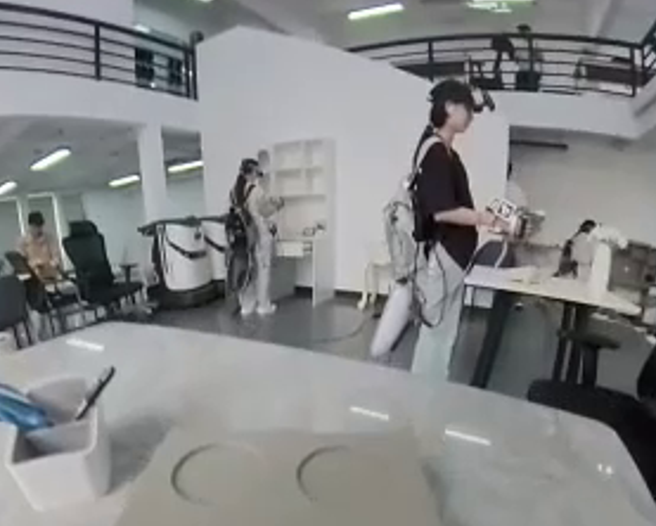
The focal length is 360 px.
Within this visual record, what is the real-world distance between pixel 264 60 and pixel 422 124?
2.185m

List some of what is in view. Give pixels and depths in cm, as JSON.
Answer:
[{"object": "box", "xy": [275, 484], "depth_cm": 23.3}]

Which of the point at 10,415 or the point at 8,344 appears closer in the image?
the point at 10,415

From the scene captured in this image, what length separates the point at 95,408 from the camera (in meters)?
0.291

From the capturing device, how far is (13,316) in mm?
2099

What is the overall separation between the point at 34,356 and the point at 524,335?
394.5 cm

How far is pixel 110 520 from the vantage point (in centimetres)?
22.0

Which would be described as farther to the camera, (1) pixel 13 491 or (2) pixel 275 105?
(2) pixel 275 105

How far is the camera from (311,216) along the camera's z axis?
4460 millimetres

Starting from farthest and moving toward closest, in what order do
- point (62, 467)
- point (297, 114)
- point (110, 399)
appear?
point (297, 114)
point (110, 399)
point (62, 467)

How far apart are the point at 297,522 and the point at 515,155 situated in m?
6.087

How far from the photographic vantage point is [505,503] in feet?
0.880

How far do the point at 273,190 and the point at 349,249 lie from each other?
123.0cm

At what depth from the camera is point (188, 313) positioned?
12.830ft

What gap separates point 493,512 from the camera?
256 mm

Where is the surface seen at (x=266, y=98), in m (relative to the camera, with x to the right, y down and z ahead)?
(-0.728, -2.142, 4.585)

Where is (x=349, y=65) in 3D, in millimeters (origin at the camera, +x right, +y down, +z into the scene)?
(287, -2297, 4143)

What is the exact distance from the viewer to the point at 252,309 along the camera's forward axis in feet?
12.638
